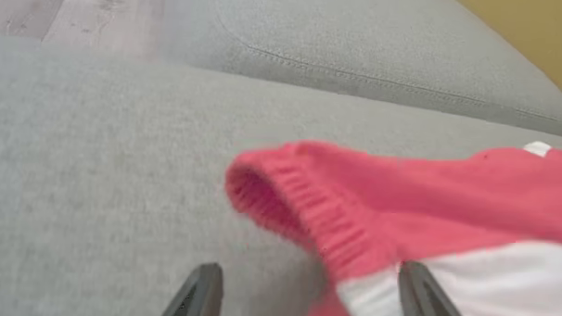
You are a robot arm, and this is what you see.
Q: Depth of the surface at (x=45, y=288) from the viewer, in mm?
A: Maybe 134 millimeters.
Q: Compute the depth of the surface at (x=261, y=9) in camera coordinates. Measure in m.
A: 0.545 meters.
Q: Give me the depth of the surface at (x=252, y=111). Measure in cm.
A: Around 27.0 centimeters.
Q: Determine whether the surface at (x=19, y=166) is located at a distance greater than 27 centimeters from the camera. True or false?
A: false
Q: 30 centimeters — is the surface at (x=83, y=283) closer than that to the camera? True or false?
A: true
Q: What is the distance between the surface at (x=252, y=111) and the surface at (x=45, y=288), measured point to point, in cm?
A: Straight line: 16.0 centimeters.
